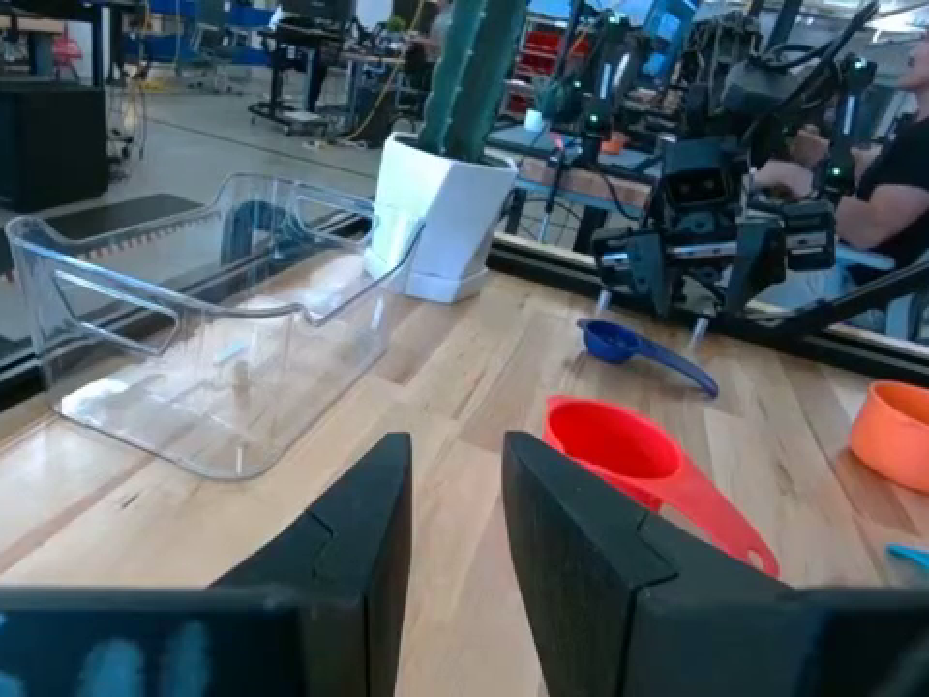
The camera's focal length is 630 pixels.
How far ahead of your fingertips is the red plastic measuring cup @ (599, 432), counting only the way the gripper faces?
~10.0 in
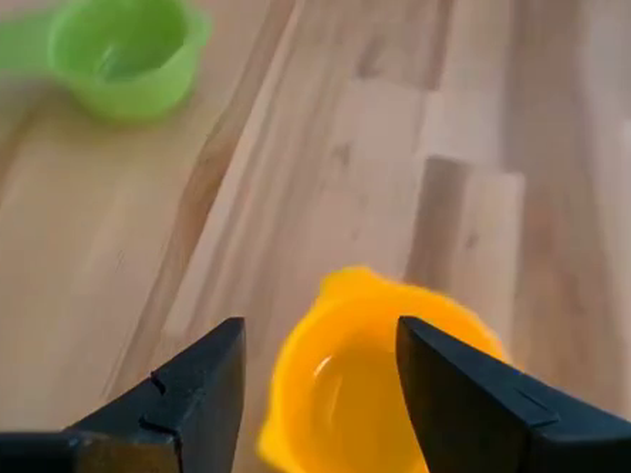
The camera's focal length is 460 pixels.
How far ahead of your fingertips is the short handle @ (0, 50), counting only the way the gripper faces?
~5.3 in
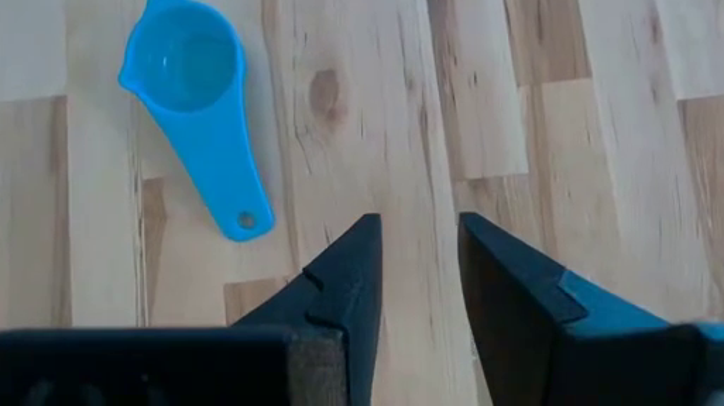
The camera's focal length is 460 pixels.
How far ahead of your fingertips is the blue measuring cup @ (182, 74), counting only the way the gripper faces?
~6.2 in
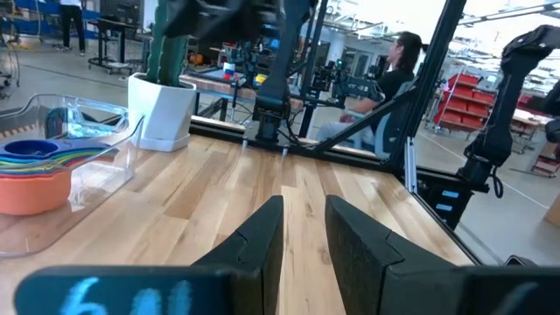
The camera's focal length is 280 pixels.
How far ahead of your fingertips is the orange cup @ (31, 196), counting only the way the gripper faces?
~7.7 in
